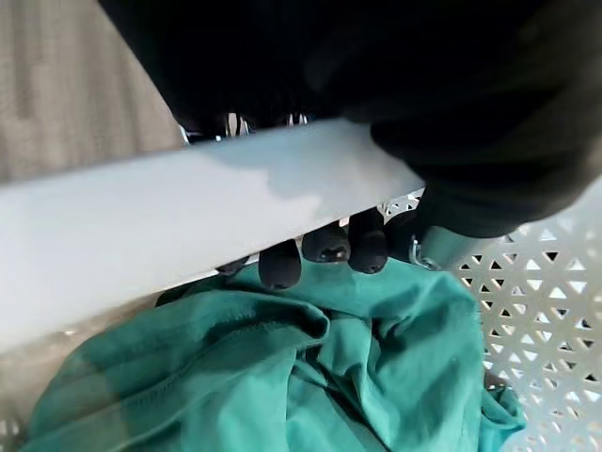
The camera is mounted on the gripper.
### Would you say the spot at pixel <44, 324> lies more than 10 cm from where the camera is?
No

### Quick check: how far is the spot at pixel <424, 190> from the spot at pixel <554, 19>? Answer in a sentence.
That's roughly 4.2 cm.

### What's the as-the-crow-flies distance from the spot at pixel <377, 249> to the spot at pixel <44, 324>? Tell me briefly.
Somewhere around 8.7 cm.

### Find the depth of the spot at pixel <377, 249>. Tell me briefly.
Roughly 10.1 cm.

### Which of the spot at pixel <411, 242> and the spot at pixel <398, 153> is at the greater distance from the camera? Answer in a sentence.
The spot at pixel <411, 242> is the farther one.

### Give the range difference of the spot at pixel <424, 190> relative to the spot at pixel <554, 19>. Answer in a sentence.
The spot at pixel <424, 190> is farther by 4.0 cm.

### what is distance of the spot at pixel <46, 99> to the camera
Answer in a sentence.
The spot at pixel <46, 99> sits about 55.9 cm away.

